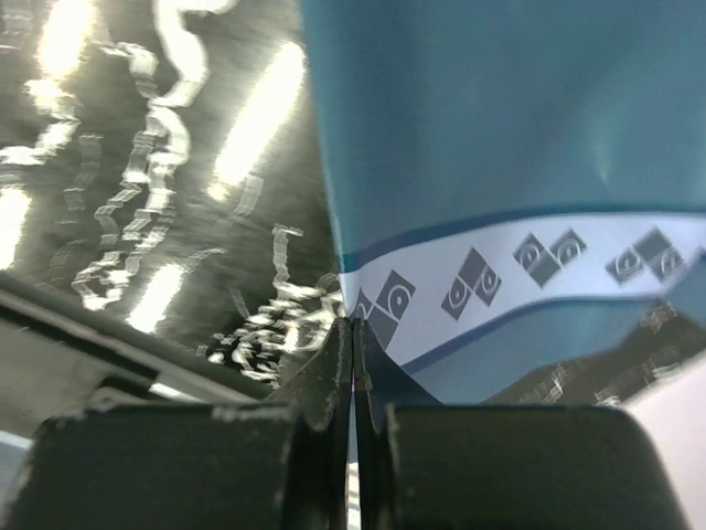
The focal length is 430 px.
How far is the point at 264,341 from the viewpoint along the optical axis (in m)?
0.296

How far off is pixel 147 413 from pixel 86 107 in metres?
0.225

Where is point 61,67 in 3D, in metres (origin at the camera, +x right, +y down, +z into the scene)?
(-0.136, -0.092, 0.195)

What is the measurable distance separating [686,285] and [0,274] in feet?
1.411

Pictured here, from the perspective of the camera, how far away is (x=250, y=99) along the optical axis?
8.11 inches

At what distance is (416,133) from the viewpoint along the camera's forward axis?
0.211 m

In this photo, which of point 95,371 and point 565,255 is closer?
point 565,255

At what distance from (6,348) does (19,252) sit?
0.278ft

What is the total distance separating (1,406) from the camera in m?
0.321

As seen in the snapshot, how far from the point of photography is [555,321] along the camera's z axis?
0.935ft

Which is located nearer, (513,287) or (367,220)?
(367,220)

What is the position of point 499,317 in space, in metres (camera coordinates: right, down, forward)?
(0.087, 0.029, 0.266)

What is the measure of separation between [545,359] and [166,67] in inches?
11.46

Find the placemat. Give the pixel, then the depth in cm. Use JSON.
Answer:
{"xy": [495, 110], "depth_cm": 20.9}

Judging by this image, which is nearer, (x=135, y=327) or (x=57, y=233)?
(x=57, y=233)

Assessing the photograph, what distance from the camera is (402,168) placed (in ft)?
0.722

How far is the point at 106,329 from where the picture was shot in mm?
287

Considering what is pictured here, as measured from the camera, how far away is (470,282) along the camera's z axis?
0.250m
